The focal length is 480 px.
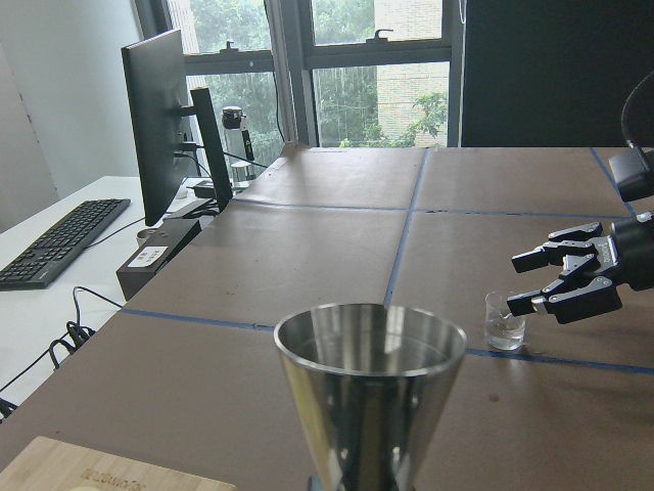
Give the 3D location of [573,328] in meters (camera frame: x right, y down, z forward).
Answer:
(0.314, 0.103, 0.605)

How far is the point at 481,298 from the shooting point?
679mm

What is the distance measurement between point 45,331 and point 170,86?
54.6 centimetres

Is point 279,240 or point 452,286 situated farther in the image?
point 279,240

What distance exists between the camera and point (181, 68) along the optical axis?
3.639 feet

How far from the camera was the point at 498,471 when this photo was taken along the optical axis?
44.3 cm

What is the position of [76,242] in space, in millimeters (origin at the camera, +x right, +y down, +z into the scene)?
(-603, -13, 1138)

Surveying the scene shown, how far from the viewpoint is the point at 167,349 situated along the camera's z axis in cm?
63.7

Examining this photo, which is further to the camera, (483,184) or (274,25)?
(274,25)

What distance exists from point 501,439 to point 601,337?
21.8 cm

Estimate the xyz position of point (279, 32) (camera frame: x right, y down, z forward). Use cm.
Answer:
(-12.1, -54.1, 119.1)

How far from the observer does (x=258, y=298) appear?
2.383 ft

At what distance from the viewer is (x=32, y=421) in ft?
1.783

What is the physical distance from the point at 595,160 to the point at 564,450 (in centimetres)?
85.7

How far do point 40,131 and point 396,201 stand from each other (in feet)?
5.722

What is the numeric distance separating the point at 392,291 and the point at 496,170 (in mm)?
542

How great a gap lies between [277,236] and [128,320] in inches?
12.10

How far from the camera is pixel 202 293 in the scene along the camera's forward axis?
750 millimetres

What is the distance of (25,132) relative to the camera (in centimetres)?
198.7

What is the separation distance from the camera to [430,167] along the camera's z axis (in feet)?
3.792

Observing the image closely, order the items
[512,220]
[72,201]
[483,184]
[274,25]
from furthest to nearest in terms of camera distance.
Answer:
[72,201]
[274,25]
[483,184]
[512,220]

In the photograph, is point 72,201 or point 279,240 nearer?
point 279,240

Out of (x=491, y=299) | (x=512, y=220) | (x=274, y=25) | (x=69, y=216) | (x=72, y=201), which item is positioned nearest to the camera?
(x=491, y=299)
